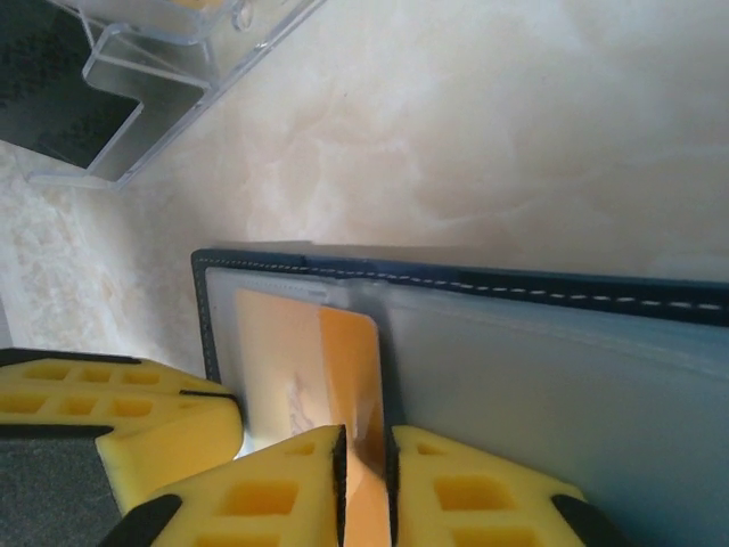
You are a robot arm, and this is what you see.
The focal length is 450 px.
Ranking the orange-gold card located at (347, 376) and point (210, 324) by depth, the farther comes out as point (210, 324).
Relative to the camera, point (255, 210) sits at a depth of 0.123 metres.
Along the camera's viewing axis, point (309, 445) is 0.081 metres out.
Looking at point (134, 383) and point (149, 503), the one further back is point (134, 383).
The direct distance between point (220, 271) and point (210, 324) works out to 0.020 metres.
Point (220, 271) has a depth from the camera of 0.133 metres.
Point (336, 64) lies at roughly 0.092 metres from the camera.
